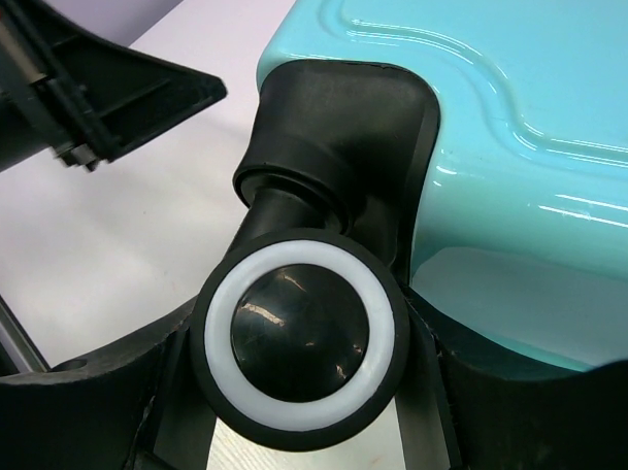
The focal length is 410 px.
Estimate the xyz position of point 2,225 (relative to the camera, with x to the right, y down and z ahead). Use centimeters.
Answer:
(-36.4, -1.1, 47.8)

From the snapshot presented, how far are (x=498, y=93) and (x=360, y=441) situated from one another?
25.7 cm

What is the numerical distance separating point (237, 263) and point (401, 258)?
0.181 ft

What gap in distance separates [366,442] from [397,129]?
9.65 inches

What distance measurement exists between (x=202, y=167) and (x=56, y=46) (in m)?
0.239

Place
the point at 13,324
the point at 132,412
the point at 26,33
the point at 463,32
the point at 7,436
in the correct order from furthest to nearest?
the point at 13,324 > the point at 26,33 > the point at 463,32 > the point at 132,412 > the point at 7,436

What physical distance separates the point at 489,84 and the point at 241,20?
1.733ft

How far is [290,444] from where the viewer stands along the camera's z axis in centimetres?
8.8

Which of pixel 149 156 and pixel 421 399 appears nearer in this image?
pixel 421 399

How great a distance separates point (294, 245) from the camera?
105 mm

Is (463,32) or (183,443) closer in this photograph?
(183,443)

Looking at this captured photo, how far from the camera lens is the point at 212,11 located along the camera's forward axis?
589 millimetres

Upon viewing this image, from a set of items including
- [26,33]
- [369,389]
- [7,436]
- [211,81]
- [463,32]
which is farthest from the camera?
[211,81]

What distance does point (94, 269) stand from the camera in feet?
1.372

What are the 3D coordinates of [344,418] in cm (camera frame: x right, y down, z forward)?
(0.7, 4.0, 8.8)

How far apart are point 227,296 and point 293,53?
0.296 feet

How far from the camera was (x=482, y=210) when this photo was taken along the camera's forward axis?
0.369ft

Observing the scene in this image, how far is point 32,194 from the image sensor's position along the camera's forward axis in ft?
1.613

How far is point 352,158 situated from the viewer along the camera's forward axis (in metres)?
0.128

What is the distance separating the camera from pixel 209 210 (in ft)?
1.373

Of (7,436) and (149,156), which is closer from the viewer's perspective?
(7,436)

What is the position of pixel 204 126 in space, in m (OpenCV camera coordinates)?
(-0.128, -0.127, 0.479)

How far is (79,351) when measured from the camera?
37.7cm
